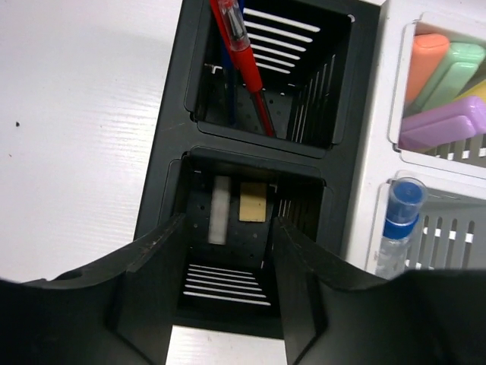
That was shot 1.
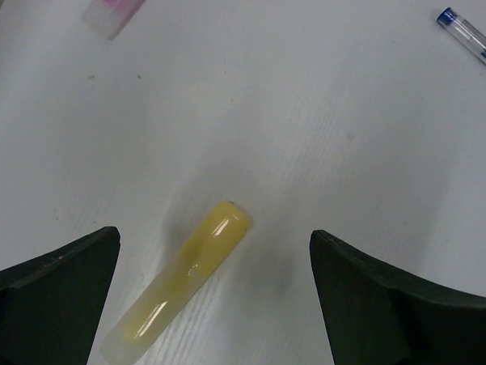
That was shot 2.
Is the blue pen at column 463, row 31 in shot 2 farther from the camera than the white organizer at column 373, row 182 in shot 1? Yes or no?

yes

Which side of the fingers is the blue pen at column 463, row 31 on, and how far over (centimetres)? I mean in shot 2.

right: 15.0 cm

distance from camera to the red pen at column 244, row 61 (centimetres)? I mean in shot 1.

16.9 cm

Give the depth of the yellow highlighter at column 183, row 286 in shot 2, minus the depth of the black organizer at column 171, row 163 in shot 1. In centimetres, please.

3.4 cm

